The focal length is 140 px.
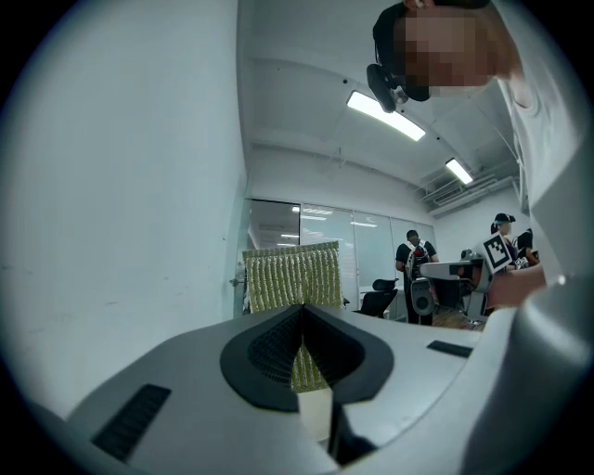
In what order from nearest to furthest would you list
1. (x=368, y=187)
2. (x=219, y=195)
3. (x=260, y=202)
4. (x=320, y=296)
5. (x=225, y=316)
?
(x=320, y=296)
(x=219, y=195)
(x=225, y=316)
(x=260, y=202)
(x=368, y=187)

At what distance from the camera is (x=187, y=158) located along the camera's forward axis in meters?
0.514

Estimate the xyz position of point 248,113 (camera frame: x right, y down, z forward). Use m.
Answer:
(-0.759, -1.847, 1.641)

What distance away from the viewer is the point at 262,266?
114 mm

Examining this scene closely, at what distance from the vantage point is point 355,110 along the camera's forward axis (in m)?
1.686

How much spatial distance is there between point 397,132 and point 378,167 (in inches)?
36.00

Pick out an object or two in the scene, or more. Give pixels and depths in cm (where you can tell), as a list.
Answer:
- white wall (120,203)
- scrubber (289,276): 11.6 cm
- black office chair (378,295): 145.5 cm
- black-and-white marker cube (499,250)

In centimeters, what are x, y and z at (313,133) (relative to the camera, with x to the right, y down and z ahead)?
(26.5, -190.0, 223.3)

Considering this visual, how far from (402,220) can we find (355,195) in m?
1.521

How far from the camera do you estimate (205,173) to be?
2.432 feet

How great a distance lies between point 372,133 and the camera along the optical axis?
2046 mm

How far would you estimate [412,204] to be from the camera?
3370 millimetres

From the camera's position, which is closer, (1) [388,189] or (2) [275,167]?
(2) [275,167]

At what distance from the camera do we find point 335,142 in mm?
2389

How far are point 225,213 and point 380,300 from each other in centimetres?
196.2

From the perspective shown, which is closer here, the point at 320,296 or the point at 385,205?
the point at 320,296

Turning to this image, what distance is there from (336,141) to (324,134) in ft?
0.965

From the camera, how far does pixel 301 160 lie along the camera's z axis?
2733mm
